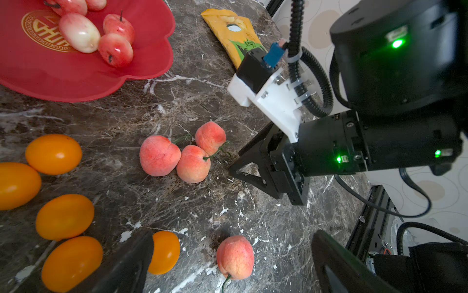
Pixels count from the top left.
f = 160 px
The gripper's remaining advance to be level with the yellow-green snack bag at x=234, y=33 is 37.7 centimeters.
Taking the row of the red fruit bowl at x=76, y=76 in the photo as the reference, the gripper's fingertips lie below it.
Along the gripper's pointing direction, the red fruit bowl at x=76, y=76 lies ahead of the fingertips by 14.1 centimeters.
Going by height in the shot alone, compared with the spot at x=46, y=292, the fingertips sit higher.
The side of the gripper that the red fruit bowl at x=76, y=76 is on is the left.
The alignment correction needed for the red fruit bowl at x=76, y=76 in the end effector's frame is 17.9 centimeters to the left and 7.0 centimeters up.
